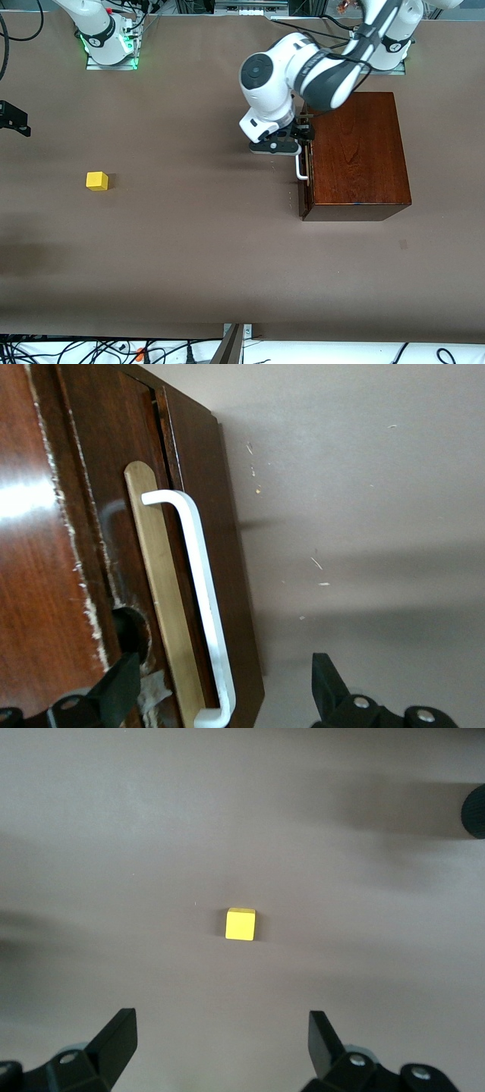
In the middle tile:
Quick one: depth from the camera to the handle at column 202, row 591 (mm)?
Relative to the camera, the handle at column 202, row 591 sits at a depth of 182 mm.
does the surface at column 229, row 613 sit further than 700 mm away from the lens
No.
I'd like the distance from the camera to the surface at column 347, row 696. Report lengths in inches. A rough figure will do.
The z-distance from the camera to the surface at column 347, row 696 is 4 in.
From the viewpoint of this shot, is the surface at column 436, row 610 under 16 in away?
Yes.
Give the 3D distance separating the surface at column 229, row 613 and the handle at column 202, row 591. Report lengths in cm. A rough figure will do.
Going straight from the surface at column 229, row 613 to the handle at column 202, row 591 covers 11 cm.
